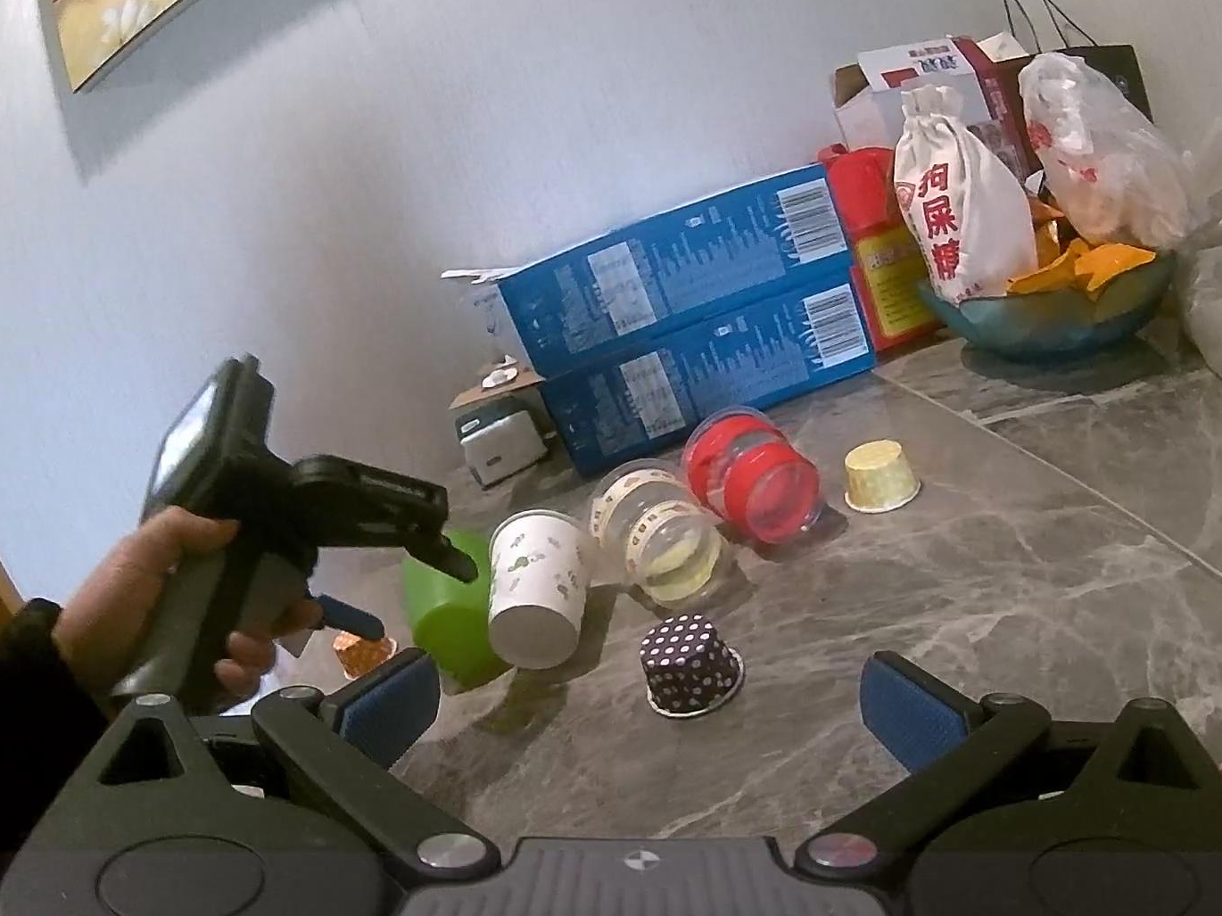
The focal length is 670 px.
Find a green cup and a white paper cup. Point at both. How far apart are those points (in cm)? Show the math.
Green cup: at (448, 609), depth: about 37.6 cm
White paper cup: at (542, 552), depth: about 37.8 cm
Difference in the image plane: about 6.7 cm
Depth difference = 37.8 - 37.6 = 0.2 cm
Distance = sqrt(difference in the image plane^2 + depth difference^2) = sqrt(6.7^2 + 0.2^2) = 6.7 cm
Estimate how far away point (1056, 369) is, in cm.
44.1
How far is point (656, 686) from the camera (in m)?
0.297
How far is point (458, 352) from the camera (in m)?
0.802
